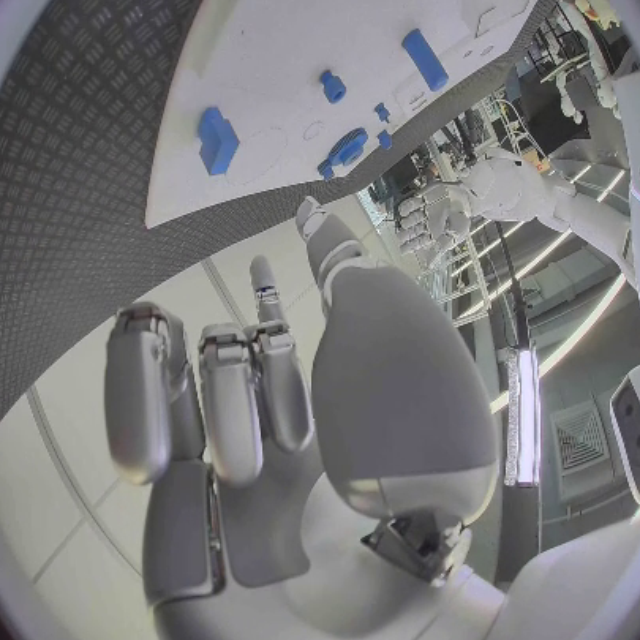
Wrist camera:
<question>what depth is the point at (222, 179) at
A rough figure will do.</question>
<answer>15 cm.</answer>
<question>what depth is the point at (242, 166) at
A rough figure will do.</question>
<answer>16 cm.</answer>
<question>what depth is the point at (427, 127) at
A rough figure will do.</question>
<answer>43 cm.</answer>
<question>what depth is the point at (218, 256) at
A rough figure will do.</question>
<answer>98 cm.</answer>
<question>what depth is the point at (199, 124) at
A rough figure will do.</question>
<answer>9 cm.</answer>
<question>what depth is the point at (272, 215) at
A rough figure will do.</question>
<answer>36 cm.</answer>
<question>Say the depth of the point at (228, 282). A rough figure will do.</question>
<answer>104 cm.</answer>
